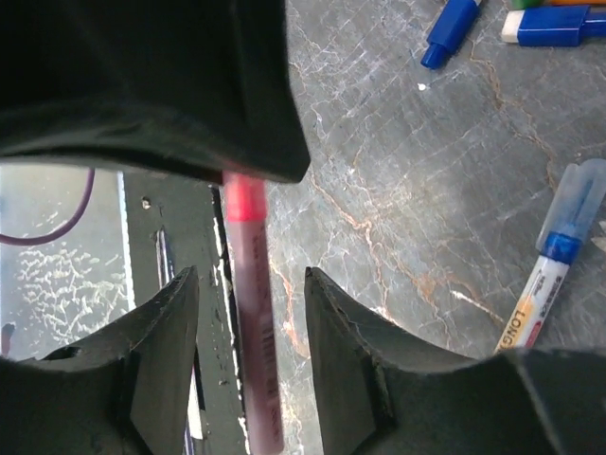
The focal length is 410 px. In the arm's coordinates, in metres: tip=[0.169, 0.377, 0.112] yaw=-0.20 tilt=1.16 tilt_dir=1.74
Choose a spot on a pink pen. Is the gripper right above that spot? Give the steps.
Pink pen: at (245, 203)
Spot straight below the gripper: (371, 278)
Error right in the image ≈ 0.021 m (as if seen from straight overhead; perspective puts the point's pixel left of the landing spot)
Error up in the image ≈ 0.019 m
Image right, in the arm's axes = (cos(yaw), sin(yaw)) = (cos(-0.20), sin(-0.20)) = (0.980, -0.199)
Image up, in the arm's axes = (-sin(yaw), cos(yaw)) = (0.199, 0.980)
Move = error right × image right + error up × image up = 0.021 × (0.980, -0.199) + 0.019 × (0.199, 0.980) = (0.024, 0.014) m
New position = tip + move = (0.169, 0.377) + (0.024, 0.014) = (0.193, 0.391) m
Distance to move = √(0.024² + 0.014²) = 0.028 m
Lined up (within 0.02 m)? 0.028 ≥ 0.02, so no
